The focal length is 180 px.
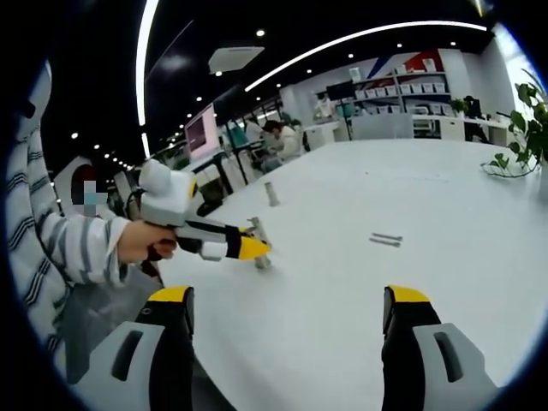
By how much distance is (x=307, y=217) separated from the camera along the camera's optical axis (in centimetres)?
38.8

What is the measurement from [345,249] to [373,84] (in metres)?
5.290

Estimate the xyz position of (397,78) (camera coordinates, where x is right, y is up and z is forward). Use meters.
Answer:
(2.886, 3.292, 2.974)

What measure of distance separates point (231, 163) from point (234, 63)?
2348 mm

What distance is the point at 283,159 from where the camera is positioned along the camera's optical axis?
2222mm

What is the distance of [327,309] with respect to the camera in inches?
7.27

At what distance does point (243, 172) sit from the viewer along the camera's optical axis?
6.692ft

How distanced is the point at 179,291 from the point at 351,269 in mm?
211

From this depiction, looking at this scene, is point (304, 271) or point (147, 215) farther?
point (304, 271)

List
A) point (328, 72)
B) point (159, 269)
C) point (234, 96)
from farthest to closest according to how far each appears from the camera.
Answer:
1. point (328, 72)
2. point (234, 96)
3. point (159, 269)

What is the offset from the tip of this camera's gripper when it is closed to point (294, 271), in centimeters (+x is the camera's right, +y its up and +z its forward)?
(1.3, -3.0, 13.5)

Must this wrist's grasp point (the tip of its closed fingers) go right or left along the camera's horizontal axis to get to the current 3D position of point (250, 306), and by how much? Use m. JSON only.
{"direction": "left", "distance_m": 0.048}

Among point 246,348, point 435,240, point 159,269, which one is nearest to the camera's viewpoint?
point 246,348

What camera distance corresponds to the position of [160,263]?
39.2cm

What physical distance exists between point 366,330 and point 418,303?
0.103 metres

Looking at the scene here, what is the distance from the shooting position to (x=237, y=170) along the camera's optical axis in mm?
2149

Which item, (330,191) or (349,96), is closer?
(330,191)

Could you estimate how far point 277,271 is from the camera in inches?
10.55

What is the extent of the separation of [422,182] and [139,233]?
22.26 inches

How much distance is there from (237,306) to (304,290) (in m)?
0.097

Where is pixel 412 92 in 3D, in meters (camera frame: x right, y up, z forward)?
(3.166, 2.870, 2.887)

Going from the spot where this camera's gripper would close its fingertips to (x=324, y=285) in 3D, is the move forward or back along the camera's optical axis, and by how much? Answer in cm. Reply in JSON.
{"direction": "forward", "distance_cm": 9.3}

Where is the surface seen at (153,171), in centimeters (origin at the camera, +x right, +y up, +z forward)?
(-14.4, 4.2, 16.3)

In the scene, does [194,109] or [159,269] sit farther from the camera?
[194,109]

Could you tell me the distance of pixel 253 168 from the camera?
238.1 centimetres

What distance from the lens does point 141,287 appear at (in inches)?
9.84

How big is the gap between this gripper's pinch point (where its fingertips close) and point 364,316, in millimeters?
106
